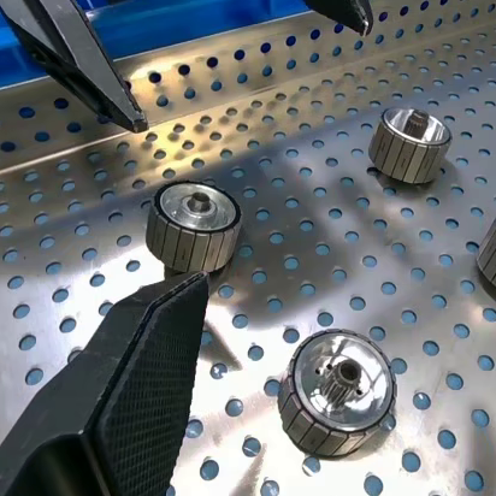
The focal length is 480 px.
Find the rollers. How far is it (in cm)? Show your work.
Position in the image: (337, 393)
Edge pixels: (293, 443), (373, 343)
Apparent size = sqrt((373 - 293)^2 + (443 - 343)^2) = 128 px
True size ≈ 4.2 cm
Distance from the camera = focal length * true size / apparent size = 480 * 4.2 / 128 = 15.8 cm
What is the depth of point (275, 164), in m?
0.238
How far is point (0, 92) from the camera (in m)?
0.204
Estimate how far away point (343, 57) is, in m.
0.286
